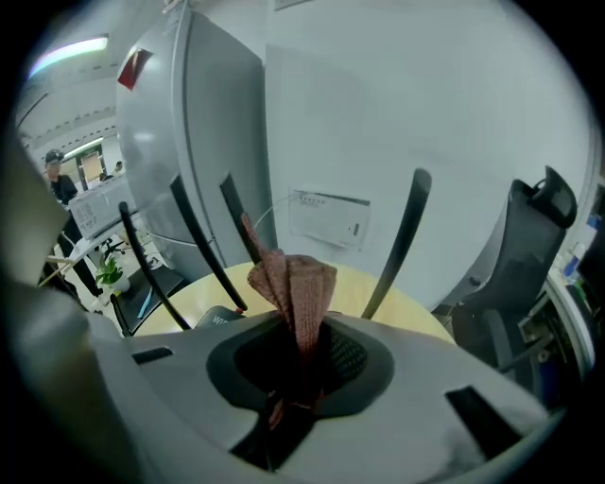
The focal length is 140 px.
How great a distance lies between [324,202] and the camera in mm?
505

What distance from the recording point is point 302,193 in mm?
535

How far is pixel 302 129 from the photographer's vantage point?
0.410 meters

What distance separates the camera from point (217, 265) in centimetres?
15.7

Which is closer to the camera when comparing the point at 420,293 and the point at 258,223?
the point at 420,293

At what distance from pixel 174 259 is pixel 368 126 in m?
0.951

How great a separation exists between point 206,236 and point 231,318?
0.379m

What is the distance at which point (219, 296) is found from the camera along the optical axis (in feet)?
0.812

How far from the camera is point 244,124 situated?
50.1 cm

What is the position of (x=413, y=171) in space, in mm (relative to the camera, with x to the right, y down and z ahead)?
(330, -203, 339)

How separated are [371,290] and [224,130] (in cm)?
67.5

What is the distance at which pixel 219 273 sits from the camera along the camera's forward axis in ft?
0.522

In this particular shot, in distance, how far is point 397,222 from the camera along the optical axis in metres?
0.441

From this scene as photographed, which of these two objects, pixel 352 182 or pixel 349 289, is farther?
pixel 352 182

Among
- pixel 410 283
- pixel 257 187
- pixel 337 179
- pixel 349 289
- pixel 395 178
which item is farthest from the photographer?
pixel 257 187

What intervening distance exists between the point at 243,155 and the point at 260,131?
0.692 feet

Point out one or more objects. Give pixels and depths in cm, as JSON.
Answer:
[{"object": "reddish-brown cloth", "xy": [295, 289], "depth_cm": 7.9}]

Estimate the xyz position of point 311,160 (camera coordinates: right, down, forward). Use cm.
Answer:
(2.9, -27.5, 45.6)
